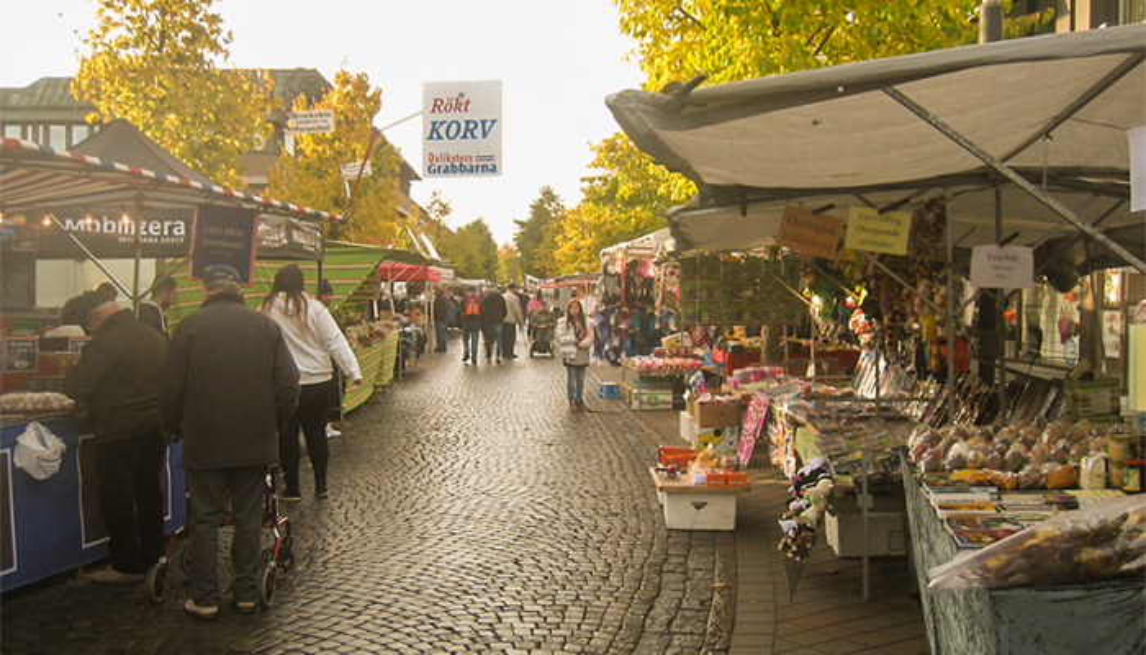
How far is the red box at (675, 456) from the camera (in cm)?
801.6
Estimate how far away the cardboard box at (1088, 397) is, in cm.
532.4
